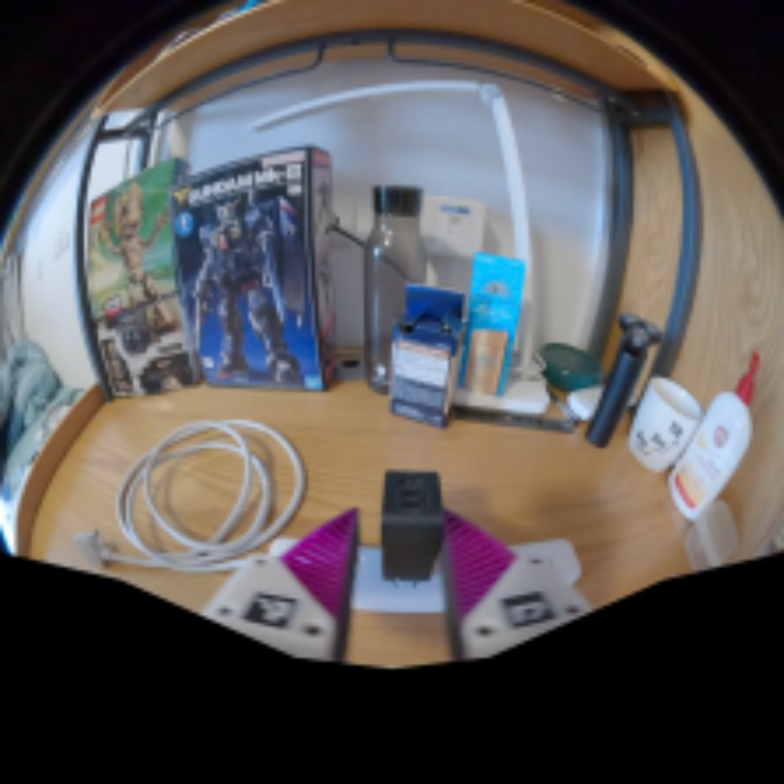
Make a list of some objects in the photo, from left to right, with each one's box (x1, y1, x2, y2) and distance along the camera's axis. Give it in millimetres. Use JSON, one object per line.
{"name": "white coiled cable", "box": [77, 420, 304, 574], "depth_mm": 184}
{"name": "Gundam model kit box", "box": [172, 147, 336, 392], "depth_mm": 271}
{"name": "white desk lamp", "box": [248, 80, 550, 413], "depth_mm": 358}
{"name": "grey transparent bottle", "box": [364, 186, 427, 396], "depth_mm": 304}
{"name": "dark blue small box", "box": [392, 284, 466, 427], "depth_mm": 290}
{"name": "light blue box", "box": [458, 252, 525, 396], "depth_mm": 300}
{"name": "green bowl", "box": [539, 343, 602, 392], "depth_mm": 397}
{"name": "black electric shaver", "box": [584, 315, 662, 448], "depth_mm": 227}

